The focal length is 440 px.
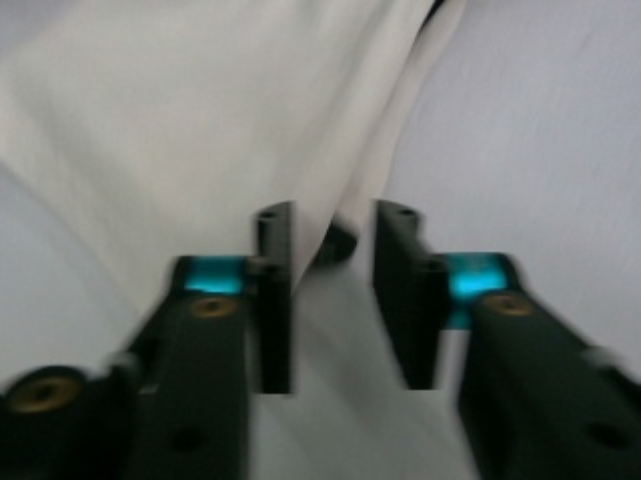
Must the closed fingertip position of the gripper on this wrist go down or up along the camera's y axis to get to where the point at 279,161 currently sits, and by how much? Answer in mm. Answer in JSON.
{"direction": "up", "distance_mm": 36}

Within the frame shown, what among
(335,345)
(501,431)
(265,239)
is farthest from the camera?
(335,345)

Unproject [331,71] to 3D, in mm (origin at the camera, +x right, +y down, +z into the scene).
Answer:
(4, -67, 173)

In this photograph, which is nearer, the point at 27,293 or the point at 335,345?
the point at 335,345

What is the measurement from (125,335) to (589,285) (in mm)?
139

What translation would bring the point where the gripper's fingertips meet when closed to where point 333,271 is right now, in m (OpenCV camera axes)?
(0.002, 0.003, 0.015)

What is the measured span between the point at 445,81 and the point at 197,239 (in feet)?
0.36

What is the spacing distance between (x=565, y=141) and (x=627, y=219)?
31mm

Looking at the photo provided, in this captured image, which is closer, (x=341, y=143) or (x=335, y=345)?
(x=335, y=345)

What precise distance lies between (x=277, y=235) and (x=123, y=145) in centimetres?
11.8

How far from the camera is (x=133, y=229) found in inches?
6.34

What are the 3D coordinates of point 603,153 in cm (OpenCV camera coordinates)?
(8.8, -2.7, 14.1)

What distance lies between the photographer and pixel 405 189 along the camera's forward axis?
0.14m

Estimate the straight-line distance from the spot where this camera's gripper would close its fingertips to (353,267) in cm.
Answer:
1.7

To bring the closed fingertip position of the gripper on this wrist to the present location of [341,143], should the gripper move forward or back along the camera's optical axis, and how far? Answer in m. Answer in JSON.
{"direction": "forward", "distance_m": 0.036}

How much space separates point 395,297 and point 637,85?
0.407ft

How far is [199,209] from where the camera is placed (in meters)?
0.16

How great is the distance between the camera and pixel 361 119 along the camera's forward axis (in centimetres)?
15.2

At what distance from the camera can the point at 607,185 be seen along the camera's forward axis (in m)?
0.14

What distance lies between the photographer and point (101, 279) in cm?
15.2

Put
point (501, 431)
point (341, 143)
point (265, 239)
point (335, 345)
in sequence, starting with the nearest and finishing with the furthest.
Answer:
point (501, 431) → point (265, 239) → point (335, 345) → point (341, 143)

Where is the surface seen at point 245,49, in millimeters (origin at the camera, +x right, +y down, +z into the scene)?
(-33, -84, 188)

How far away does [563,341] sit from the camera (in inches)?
2.53

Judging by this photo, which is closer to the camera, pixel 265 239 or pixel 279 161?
pixel 265 239

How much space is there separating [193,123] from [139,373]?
0.14 metres

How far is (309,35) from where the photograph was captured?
7.16 inches

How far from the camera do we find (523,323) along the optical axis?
0.07 metres
